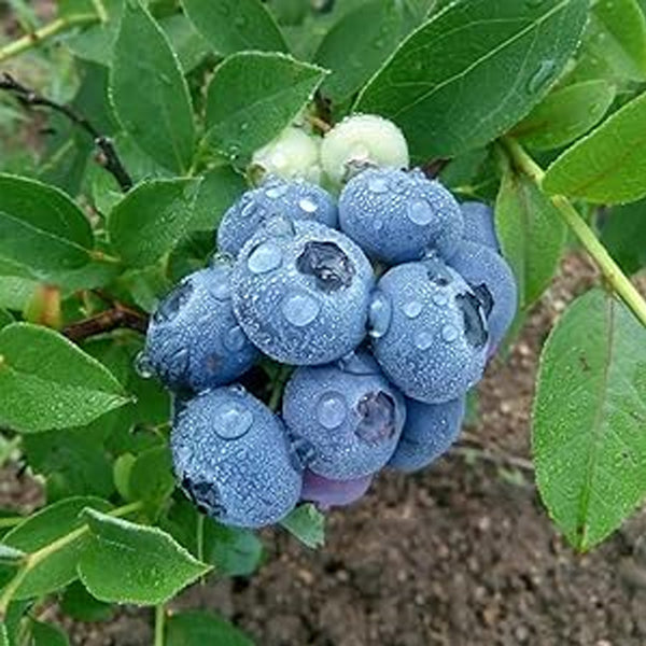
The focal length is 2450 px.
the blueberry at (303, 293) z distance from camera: 289 mm
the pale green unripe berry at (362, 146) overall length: 11 mm
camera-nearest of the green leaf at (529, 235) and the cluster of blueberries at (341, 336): The cluster of blueberries
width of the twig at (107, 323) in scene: 3 mm
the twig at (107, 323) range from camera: 340 mm
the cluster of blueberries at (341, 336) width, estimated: 50 mm
